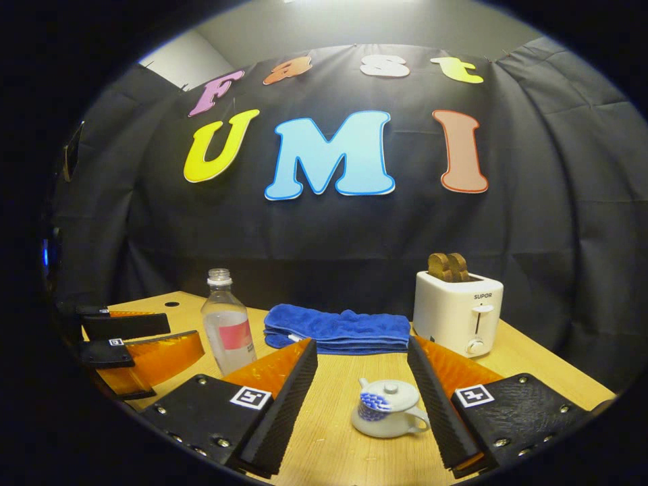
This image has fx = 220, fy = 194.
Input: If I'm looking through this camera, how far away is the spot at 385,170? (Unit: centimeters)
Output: around 51.1 cm
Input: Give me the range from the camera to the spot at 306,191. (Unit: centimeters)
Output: around 55.1 cm
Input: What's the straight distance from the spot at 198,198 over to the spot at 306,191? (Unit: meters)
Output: around 0.390 m
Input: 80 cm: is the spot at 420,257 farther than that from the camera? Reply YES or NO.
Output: NO
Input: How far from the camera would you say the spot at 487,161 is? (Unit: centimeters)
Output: around 46.4 cm
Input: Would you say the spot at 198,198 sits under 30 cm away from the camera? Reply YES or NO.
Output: NO
